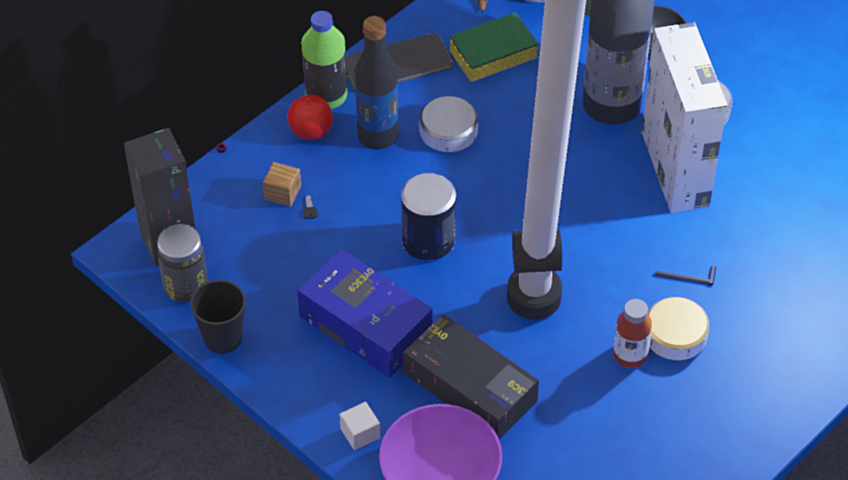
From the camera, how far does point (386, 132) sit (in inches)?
116.69

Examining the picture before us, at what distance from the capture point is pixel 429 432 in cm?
267.6

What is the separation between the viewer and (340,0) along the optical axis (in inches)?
140.98

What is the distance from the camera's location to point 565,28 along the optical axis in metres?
2.243

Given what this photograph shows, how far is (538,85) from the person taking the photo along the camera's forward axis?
7.781 feet

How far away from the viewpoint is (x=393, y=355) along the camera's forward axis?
8.898 feet

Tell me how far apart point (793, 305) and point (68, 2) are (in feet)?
3.747

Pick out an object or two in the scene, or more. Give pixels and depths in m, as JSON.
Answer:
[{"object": "jar", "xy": [181, 261], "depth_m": 2.748}, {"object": "bottle", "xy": [632, 334], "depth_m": 2.694}]

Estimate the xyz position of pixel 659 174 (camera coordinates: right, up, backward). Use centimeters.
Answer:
(33.7, 9.4, -294.2)

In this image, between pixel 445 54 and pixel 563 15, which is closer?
pixel 563 15

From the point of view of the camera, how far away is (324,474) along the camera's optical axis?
8.737 ft

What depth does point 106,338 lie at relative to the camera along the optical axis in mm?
3642

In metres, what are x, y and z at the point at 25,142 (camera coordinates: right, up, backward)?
(-0.610, 0.149, -3.150)

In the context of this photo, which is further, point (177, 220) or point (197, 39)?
point (197, 39)

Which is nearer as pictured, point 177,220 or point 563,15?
point 563,15

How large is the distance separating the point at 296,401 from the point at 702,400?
537 millimetres

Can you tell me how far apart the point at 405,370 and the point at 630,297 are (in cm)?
33.4

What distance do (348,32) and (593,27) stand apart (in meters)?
0.857
